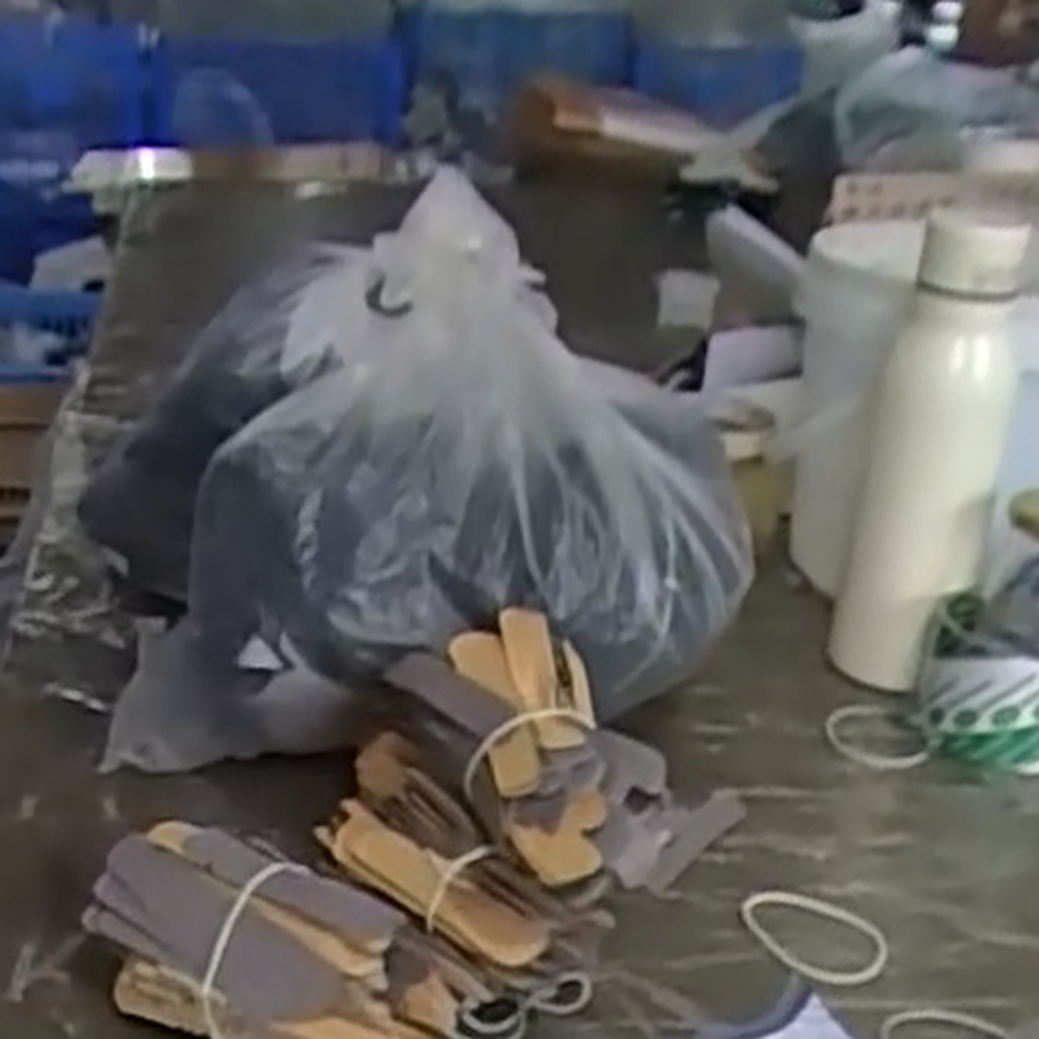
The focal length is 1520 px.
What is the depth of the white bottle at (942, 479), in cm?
77.1
